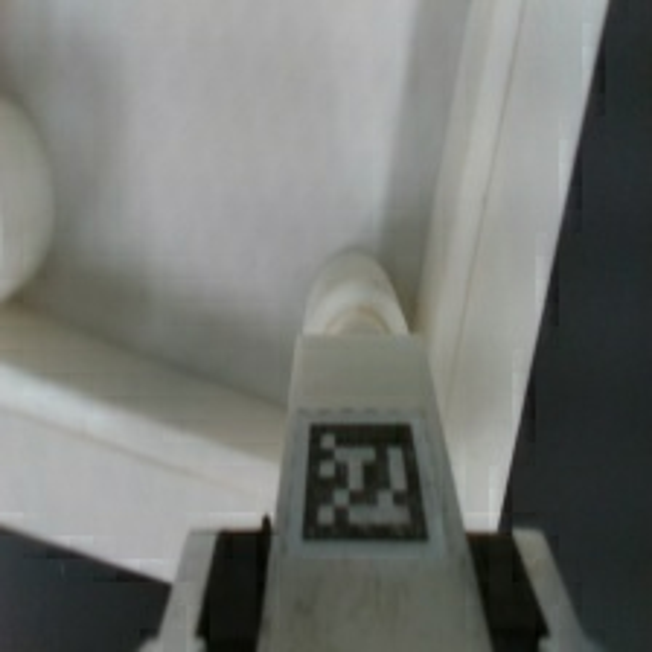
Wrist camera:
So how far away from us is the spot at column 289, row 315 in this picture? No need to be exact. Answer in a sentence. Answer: From the lens, the spot at column 289, row 315 is about 15 centimetres away.
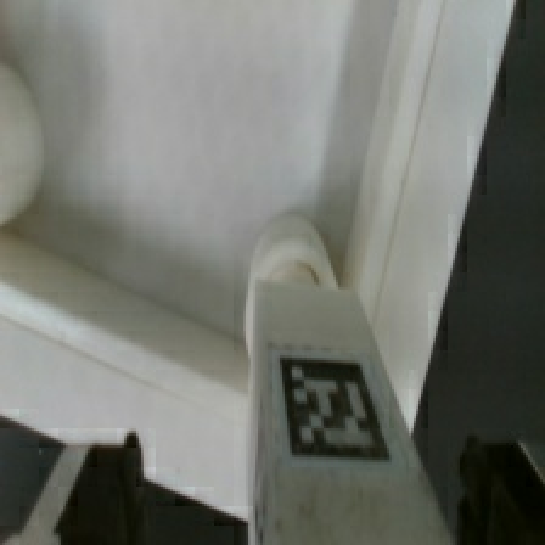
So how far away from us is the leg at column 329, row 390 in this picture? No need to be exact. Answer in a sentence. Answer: From the lens, the leg at column 329, row 390 is about 9 centimetres away.
